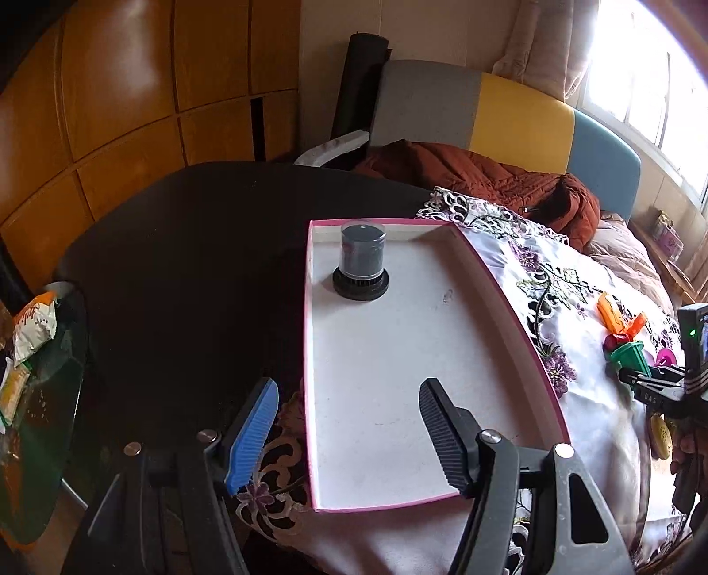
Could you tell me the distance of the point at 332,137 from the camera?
3.412 feet

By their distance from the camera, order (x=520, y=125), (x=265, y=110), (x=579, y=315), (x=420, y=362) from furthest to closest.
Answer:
(x=265, y=110)
(x=520, y=125)
(x=579, y=315)
(x=420, y=362)

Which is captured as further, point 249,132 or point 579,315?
point 249,132

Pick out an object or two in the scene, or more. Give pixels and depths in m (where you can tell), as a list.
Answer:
- round dark table (177,266): 0.305 m
- rust-coloured jacket (487,177): 0.659 m
- clear cover (362,268)

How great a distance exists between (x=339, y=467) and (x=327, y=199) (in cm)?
39.2

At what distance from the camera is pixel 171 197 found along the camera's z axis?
46.0 cm

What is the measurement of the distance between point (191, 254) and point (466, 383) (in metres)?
0.36

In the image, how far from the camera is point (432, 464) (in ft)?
0.53

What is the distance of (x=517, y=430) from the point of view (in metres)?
0.17

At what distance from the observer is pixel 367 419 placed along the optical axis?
185 mm

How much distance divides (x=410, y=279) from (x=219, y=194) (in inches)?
15.82

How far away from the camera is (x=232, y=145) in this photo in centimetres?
88.1

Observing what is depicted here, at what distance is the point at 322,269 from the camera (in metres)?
0.29

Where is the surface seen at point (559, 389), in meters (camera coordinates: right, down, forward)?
(0.206, 0.078, 0.197)

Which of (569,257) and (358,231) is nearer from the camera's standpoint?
(358,231)

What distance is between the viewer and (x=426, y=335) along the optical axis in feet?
0.78

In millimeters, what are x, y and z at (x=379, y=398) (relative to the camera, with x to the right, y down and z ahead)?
(23, 67, 197)

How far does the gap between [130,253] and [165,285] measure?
149 mm
